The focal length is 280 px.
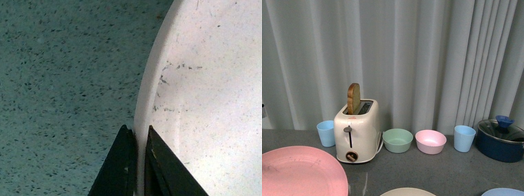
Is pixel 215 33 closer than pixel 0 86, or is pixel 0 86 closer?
pixel 215 33

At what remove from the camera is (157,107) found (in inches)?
4.45

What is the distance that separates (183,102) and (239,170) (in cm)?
5.1

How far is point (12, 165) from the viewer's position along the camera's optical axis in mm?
217

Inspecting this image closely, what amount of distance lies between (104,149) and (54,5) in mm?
123

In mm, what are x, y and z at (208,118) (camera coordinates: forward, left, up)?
(128, -35, -9)

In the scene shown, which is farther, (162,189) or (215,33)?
(215,33)

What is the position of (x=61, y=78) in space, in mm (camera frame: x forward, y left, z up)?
(217, 56, 15)

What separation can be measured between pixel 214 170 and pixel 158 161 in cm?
6.4

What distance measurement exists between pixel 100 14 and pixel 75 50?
0.04 m

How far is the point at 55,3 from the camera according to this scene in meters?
0.21

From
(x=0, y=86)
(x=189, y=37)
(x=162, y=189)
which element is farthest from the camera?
(x=0, y=86)

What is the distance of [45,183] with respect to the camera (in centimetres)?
22.2

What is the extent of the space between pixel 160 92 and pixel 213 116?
1.27 inches

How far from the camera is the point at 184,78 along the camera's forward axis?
0.385 ft

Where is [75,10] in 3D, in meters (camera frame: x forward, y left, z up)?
(0.214, 0.045, 0.070)

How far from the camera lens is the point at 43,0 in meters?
0.21

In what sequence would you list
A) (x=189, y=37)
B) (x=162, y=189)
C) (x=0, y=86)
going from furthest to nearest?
(x=0, y=86) > (x=189, y=37) > (x=162, y=189)

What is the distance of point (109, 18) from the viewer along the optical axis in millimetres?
218

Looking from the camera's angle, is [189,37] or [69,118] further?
[69,118]

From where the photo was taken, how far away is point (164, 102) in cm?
11.5

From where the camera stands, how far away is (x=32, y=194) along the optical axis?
0.726 ft

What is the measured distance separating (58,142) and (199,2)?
159mm
